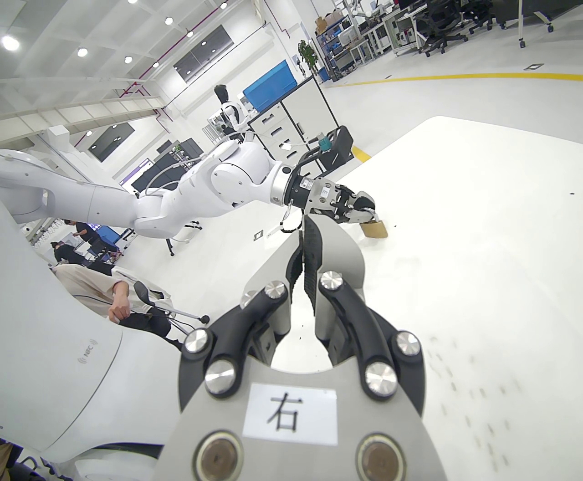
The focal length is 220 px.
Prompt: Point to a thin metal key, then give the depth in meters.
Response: I don't see a thin metal key.

